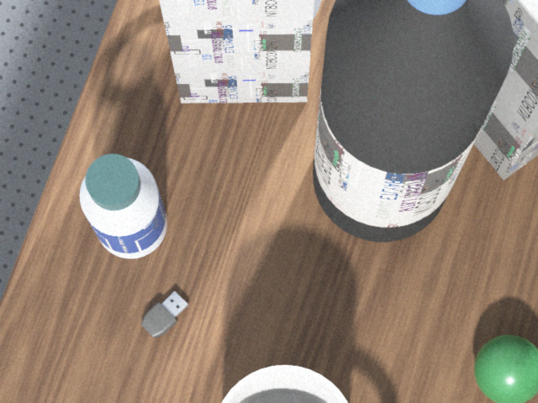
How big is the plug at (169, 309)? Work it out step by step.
Physical size ≈ 2.9 cm
Edges: (147, 331), (181, 298)
Apparent size = √((181 − 147)² + (331 − 298)²) = 47 px
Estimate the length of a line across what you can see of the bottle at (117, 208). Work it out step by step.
Physical size ≈ 4.3 cm
Edges: (90, 222), (157, 188)
Apparent size = √((157 − 90)² + (222 − 188)²) = 75 px
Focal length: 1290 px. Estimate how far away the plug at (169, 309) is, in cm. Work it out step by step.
Depth = focal length × physical size ÷ apparent size = 1290 × 2.9 ÷ 47 = 79.6 cm
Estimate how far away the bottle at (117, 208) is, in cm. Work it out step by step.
Depth = focal length × physical size ÷ apparent size = 1290 × 4.3 ÷ 75 = 74.0 cm
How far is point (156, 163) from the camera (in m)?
0.833
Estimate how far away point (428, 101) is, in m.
0.582
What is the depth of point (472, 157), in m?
0.833
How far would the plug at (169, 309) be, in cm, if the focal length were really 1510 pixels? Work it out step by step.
Depth = focal length × physical size ÷ apparent size = 1510 × 2.9 ÷ 47 = 93.2 cm
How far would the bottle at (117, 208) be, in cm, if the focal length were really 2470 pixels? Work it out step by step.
Depth = focal length × physical size ÷ apparent size = 2470 × 4.3 ÷ 75 = 141.6 cm
